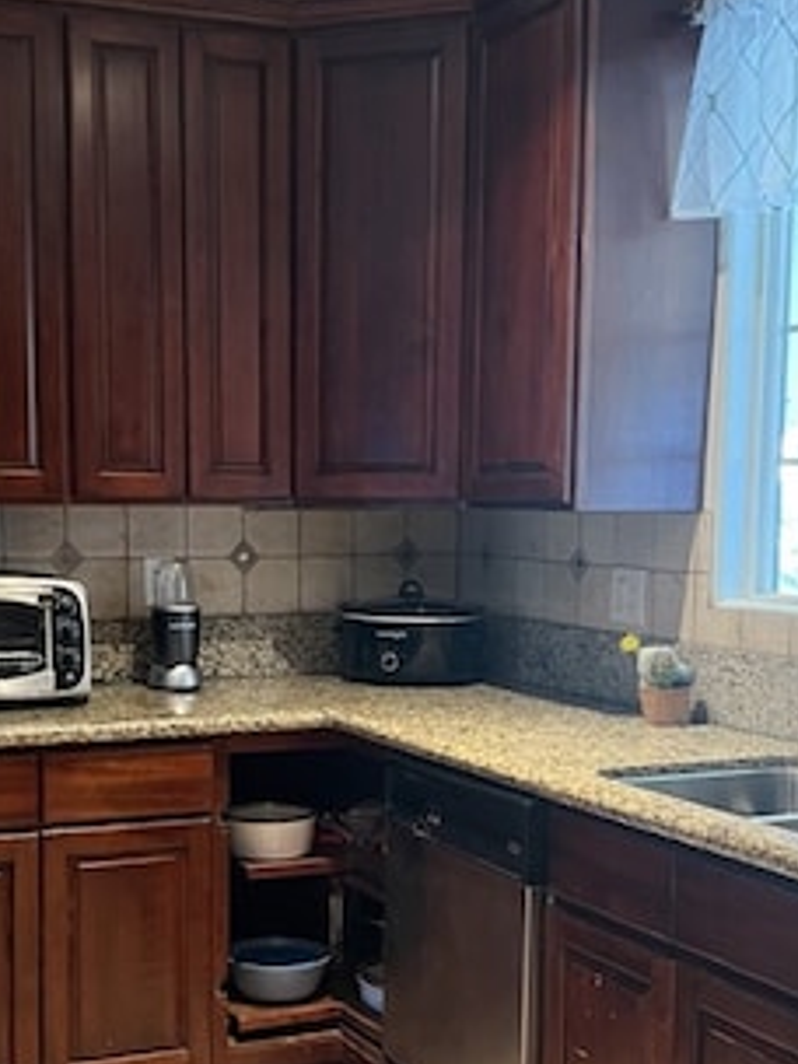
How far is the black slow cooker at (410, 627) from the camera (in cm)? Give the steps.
Edge pixels: (335, 632), (485, 632)
Physical span ≈ 35.4 cm
Span in the image = 485 - 335 = 150 px
Focal length ≈ 1600 px
Depth = focal length × physical span / span in the image = 1600 × 35.4 / 150 = 377.6 cm
